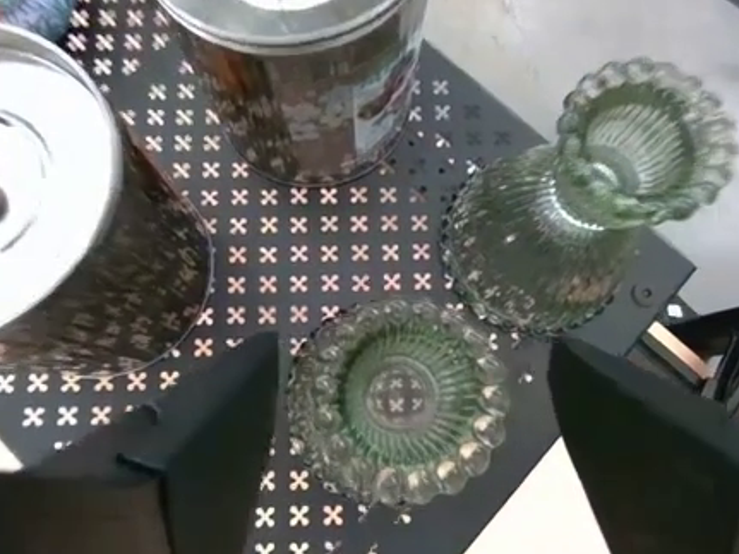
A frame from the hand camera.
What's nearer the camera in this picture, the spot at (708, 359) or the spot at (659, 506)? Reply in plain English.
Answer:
The spot at (659, 506) sits closer.
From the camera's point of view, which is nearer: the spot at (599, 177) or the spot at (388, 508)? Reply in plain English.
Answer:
Should be the spot at (599, 177).
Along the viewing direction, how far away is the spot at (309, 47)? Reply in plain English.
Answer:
Looks like 12.8 centimetres.
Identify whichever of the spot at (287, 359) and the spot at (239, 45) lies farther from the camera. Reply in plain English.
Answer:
The spot at (287, 359) is further away.
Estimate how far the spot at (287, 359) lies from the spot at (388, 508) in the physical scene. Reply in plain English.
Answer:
Straight line: 6.1 centimetres.
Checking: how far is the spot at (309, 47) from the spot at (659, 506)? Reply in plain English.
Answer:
Best guess: 11.3 centimetres.
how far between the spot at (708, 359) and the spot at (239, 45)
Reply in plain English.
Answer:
Estimated: 32.6 centimetres.
